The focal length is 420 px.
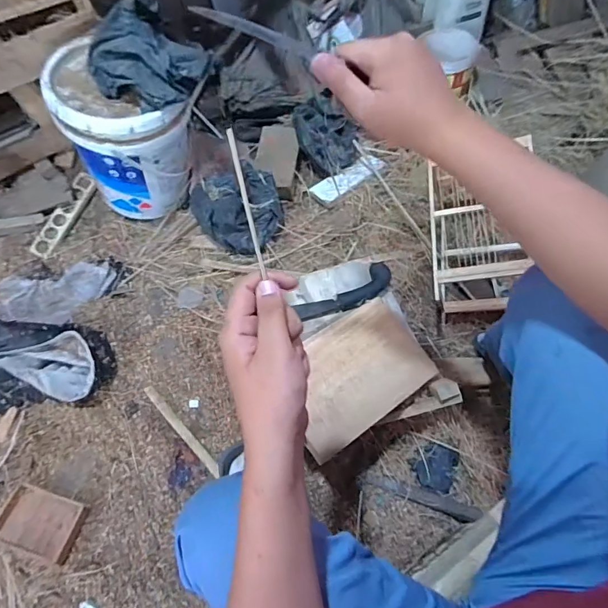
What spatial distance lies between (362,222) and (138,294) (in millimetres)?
619

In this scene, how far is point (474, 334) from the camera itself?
1.029 m

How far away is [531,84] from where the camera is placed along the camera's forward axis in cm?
133.5

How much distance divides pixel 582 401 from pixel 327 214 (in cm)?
87.7

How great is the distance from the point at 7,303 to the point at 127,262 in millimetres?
297

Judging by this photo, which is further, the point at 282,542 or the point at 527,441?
the point at 527,441

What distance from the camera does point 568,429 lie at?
16.90 inches

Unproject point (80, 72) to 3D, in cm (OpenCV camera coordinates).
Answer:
(-51.9, -53.5, 101.9)

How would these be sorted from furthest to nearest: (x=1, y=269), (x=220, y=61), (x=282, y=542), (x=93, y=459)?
(x=220, y=61)
(x=1, y=269)
(x=93, y=459)
(x=282, y=542)

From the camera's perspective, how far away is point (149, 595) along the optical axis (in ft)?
2.592

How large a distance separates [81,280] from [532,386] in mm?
1042

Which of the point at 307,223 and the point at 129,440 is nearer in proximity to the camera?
the point at 129,440

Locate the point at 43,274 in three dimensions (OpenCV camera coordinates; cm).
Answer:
(-68.3, -7.6, 111.6)

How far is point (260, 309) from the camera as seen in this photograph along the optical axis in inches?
13.04

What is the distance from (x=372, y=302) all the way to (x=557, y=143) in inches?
32.08

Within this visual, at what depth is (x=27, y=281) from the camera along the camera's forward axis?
3.584 ft

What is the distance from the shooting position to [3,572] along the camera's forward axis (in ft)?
2.632

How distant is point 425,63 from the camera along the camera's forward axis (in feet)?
1.265

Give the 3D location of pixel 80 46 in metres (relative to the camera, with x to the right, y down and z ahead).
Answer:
(-0.495, -0.569, 0.976)

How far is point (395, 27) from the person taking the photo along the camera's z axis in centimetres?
133.7

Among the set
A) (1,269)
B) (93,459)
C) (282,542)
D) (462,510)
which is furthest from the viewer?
(1,269)

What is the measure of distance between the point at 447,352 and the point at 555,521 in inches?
23.84

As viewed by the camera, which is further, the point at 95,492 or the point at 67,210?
the point at 67,210
